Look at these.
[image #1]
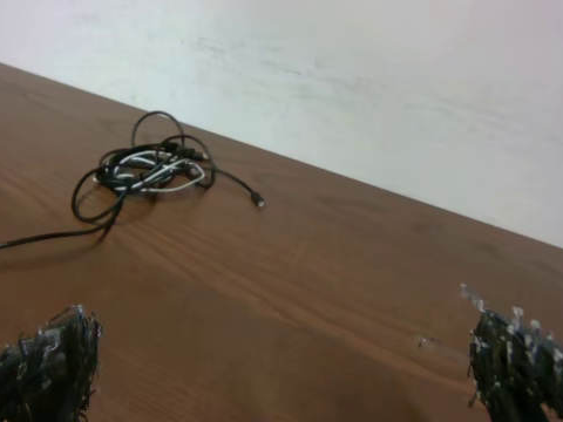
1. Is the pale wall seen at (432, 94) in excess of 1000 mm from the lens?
nope
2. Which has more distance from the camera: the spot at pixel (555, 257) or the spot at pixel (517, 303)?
the spot at pixel (555, 257)
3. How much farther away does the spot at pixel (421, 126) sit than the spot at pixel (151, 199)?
101 mm
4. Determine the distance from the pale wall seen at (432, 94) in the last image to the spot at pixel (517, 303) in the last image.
294 mm
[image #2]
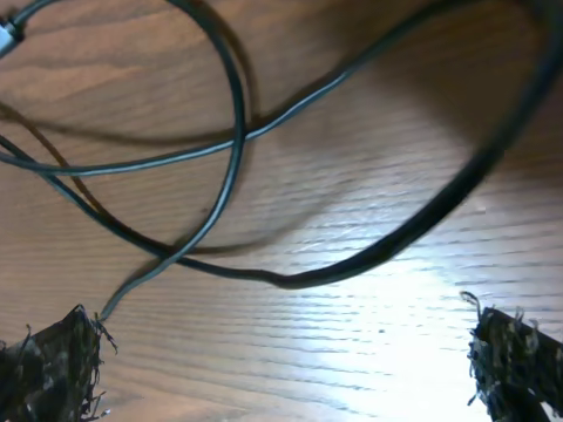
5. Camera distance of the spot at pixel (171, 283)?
198 mm
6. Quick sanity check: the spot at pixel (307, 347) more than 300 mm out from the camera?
nope
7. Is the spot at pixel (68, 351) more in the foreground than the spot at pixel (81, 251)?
yep
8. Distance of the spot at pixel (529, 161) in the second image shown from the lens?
125 mm
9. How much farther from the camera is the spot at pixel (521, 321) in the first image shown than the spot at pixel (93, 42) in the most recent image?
217 mm
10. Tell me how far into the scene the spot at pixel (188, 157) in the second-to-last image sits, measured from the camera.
538 mm
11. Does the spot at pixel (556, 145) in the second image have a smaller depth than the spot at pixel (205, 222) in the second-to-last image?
yep
